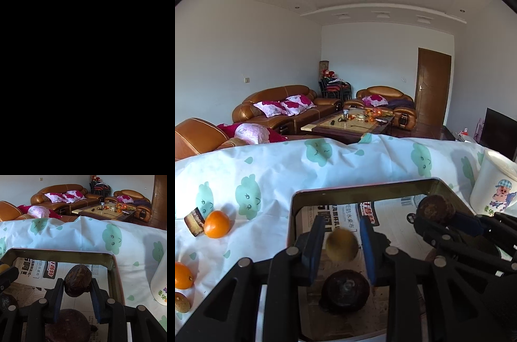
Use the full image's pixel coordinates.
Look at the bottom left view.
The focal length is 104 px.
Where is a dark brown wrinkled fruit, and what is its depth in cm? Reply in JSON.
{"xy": [77, 283], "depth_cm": 9.8}
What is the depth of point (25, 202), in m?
2.123
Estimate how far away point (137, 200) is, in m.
2.578
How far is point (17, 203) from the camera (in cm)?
195.9
